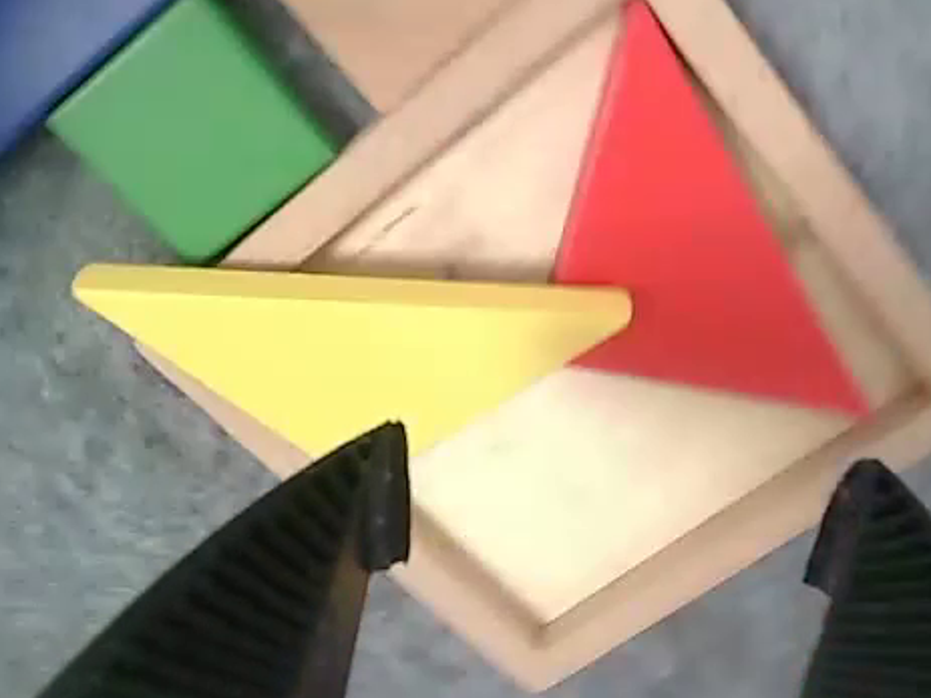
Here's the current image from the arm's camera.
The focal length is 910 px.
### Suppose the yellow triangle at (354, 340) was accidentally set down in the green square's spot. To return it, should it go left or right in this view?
right

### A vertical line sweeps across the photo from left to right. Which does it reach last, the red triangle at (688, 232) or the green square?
the red triangle

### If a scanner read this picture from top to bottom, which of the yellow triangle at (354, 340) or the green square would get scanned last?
the yellow triangle

